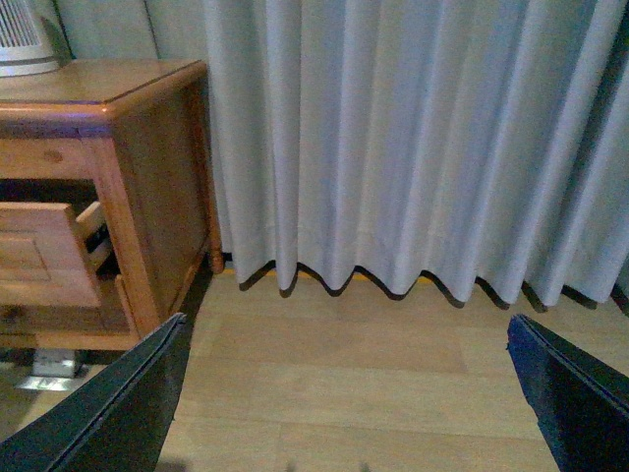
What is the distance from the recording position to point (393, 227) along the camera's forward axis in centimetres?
86.4

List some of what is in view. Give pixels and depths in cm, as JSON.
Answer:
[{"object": "drawer", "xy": [39, 256], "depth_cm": 49.9}]

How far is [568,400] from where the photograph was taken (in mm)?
80

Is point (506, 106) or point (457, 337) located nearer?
point (506, 106)

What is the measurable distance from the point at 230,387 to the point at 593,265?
0.83m

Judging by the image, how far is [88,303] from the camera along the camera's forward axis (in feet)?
1.78

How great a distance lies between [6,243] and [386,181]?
25.65 inches

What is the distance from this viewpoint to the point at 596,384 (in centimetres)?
7.3

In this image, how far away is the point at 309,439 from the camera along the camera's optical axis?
646 millimetres

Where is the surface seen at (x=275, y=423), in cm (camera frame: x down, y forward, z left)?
(31.3, 66.8, 6.7)

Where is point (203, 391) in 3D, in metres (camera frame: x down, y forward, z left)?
(0.280, 0.722, 0.205)

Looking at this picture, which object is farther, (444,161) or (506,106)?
(444,161)

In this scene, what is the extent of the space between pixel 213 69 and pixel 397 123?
35.7cm

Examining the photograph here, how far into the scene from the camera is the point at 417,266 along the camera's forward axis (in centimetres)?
90.0

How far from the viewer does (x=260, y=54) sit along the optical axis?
2.433 ft

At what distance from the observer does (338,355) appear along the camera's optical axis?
80.0 centimetres

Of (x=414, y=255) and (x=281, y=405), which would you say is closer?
(x=281, y=405)

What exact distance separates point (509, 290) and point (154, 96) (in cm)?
80.6
